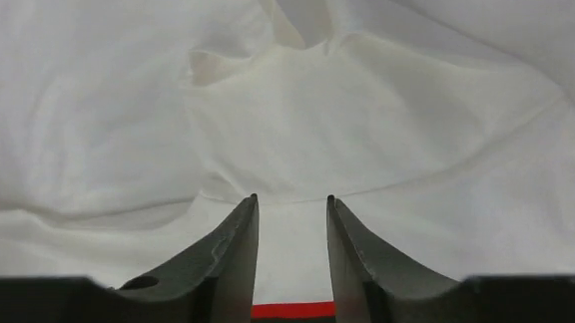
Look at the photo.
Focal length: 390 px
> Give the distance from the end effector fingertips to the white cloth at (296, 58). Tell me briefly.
approx 14.0 cm
